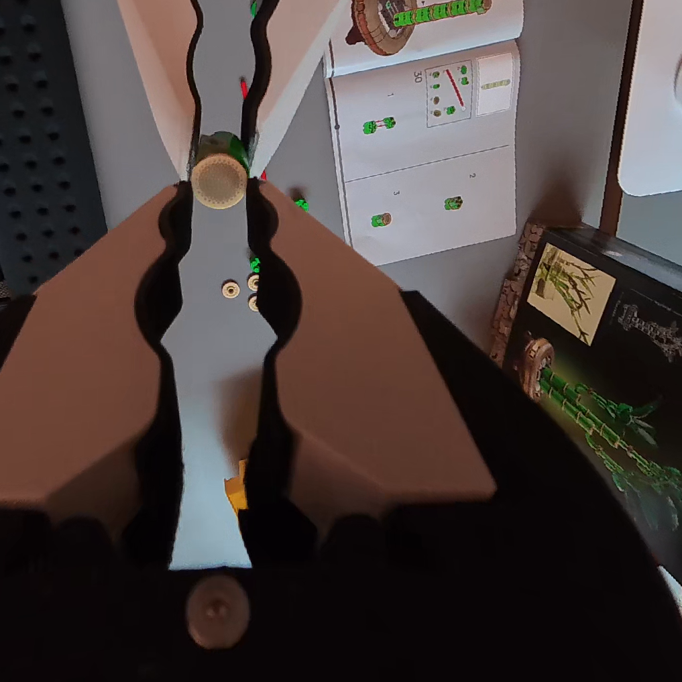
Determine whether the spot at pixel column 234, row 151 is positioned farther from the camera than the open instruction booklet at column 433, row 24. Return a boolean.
false
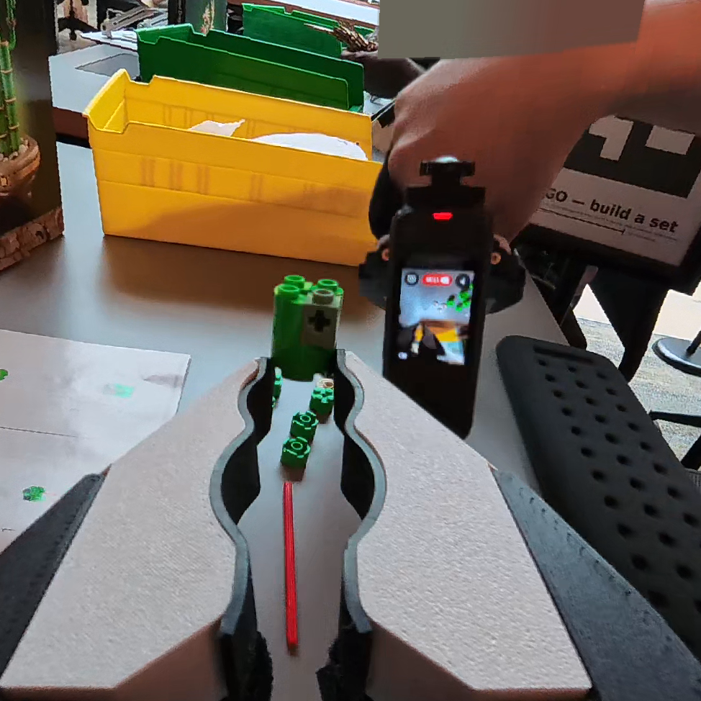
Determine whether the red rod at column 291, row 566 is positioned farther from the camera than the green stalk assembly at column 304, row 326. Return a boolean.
true
